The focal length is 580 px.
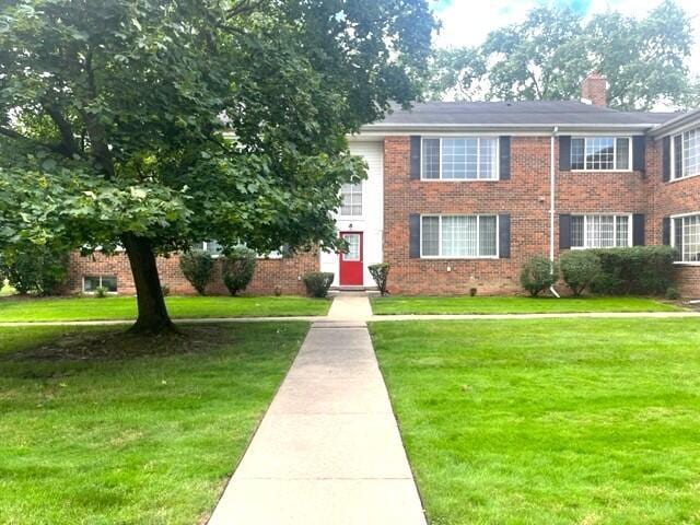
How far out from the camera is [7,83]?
23.7ft

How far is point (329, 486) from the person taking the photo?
3947 millimetres

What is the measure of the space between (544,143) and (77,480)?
18.1 meters

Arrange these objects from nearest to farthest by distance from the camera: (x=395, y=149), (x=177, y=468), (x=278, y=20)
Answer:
1. (x=177, y=468)
2. (x=278, y=20)
3. (x=395, y=149)

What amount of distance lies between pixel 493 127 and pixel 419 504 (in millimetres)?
16803

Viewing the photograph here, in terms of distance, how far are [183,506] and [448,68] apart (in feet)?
126

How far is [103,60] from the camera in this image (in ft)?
25.5

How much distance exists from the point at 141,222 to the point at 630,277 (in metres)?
16.5

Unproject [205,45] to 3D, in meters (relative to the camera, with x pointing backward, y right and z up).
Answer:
(-9.31, -2.32, 3.47)

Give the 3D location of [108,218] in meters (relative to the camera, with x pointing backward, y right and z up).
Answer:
(-6.21, -2.57, 0.47)

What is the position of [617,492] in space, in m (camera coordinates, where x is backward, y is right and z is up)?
(-3.76, 1.73, -1.49)

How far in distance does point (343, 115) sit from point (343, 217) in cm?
942

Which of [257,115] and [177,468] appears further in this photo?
[257,115]

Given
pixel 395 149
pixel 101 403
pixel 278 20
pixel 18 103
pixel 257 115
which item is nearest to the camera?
pixel 101 403

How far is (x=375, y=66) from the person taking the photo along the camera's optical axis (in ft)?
35.7

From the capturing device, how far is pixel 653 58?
117ft

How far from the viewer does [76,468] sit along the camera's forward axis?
425 centimetres

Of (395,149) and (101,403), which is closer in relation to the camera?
(101,403)

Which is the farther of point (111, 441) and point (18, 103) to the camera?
point (18, 103)

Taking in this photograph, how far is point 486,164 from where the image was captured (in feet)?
63.3

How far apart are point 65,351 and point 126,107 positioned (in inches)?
169

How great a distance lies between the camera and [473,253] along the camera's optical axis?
63.7ft

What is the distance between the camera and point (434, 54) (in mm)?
11789
